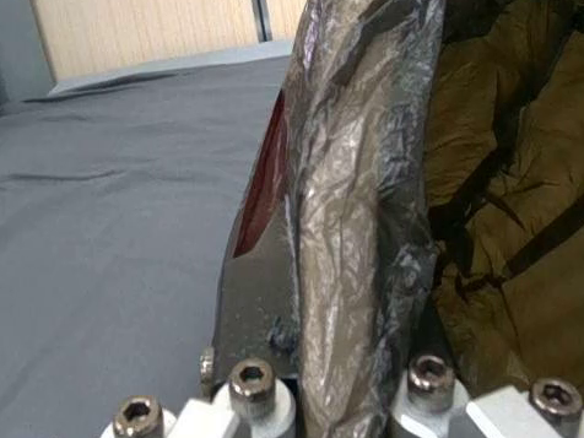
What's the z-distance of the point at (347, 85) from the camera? 4.3 inches
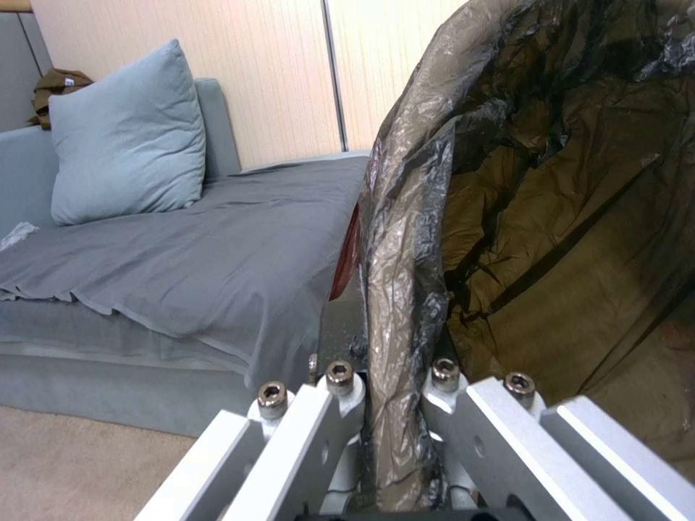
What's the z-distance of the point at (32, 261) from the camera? 38.5 inches
